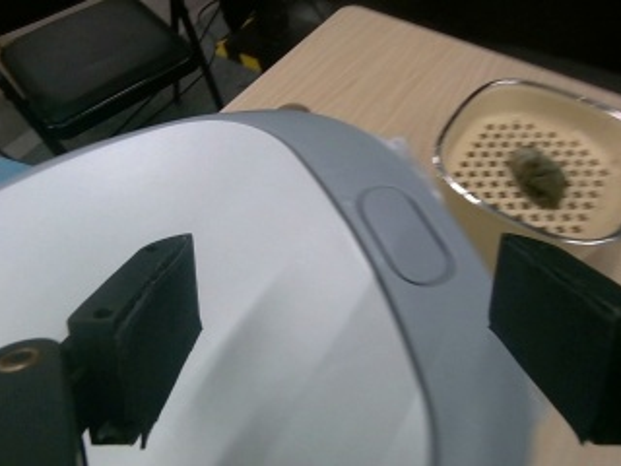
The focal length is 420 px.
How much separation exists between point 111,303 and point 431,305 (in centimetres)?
9.7

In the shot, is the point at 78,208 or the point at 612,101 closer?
the point at 78,208

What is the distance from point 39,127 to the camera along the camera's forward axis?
3.008 ft

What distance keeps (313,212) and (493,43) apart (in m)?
0.758

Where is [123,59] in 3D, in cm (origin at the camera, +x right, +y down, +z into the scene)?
(-44.9, -41.6, 99.5)

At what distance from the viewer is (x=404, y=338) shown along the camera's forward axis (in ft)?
0.420

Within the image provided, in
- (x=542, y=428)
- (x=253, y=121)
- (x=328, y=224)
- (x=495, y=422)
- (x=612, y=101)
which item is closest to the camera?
(x=495, y=422)

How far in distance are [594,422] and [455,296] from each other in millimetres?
68

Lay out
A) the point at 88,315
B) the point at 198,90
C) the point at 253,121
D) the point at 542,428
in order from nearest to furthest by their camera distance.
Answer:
the point at 88,315
the point at 253,121
the point at 542,428
the point at 198,90

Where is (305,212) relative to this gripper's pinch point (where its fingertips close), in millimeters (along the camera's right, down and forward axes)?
(-9, -15, 43)

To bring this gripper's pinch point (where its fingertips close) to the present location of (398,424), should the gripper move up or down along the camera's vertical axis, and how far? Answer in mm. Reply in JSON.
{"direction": "down", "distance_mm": 45}

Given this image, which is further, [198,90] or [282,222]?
[198,90]

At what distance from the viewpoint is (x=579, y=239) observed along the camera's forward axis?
28.0cm

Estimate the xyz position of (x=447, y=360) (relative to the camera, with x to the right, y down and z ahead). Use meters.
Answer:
(0.040, 0.037, 0.124)

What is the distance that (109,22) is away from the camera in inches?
42.44

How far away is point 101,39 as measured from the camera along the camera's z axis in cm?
104.0

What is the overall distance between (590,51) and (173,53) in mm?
865

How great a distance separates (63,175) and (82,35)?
110.2 centimetres

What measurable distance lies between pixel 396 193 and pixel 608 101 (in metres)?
0.515

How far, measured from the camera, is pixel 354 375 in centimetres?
12.7

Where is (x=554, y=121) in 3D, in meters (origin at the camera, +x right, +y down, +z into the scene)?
(0.206, -0.095, 0.358)

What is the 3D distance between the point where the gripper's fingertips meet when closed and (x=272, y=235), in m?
0.048

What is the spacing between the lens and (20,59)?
1014 mm

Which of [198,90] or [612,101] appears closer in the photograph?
[612,101]

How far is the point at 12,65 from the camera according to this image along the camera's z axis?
3.312ft

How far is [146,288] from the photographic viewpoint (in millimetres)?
75

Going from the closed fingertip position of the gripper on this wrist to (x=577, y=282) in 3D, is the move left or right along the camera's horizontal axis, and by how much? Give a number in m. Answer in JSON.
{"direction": "right", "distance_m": 0.040}
